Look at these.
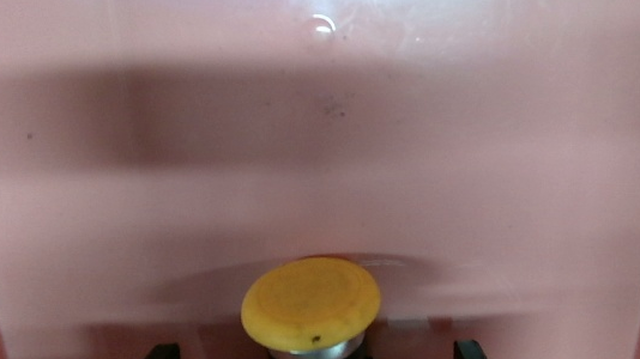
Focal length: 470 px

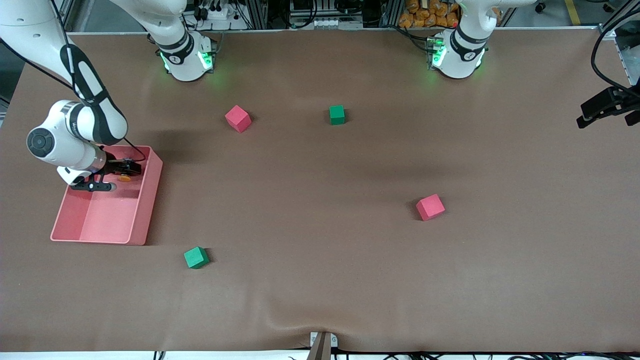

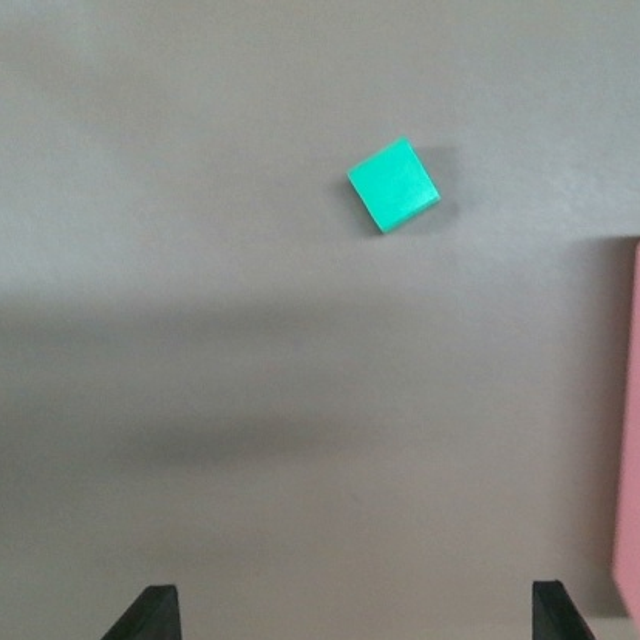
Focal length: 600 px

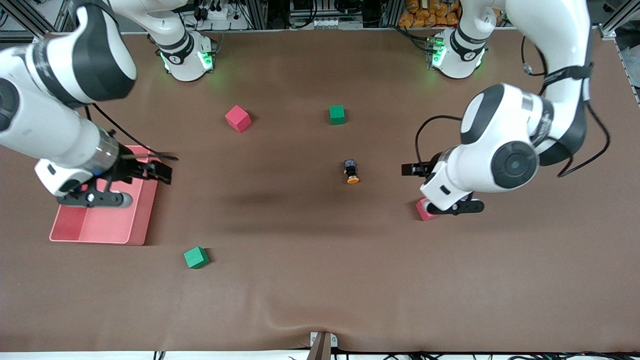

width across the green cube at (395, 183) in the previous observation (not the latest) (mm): 50
